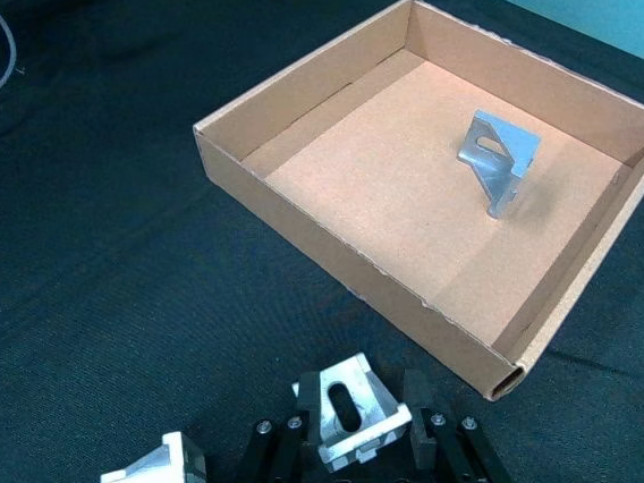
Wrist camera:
[request] How far does the camera sit from pixel (333, 64)?
[reply] 29.6 centimetres
[request] How far does the camera sit from pixel (423, 67)?
[reply] 33.9 centimetres
[request] How far does the camera sit from pixel (104, 269)?
[reply] 23.3 centimetres
[request] How far does the camera sit from pixel (261, 155)?
[reply] 28.1 centimetres
[request] How far does the camera sit from pixel (406, 302)?
[reply] 19.6 centimetres
[request] How far does the camera sit from pixel (43, 472)?
[reply] 18.1 centimetres
[request] depth from camera for pixel (160, 245)
[reply] 24.3 centimetres
[request] what is distance between pixel (43, 472) and pixel (160, 245)
[reply] 11.2 centimetres
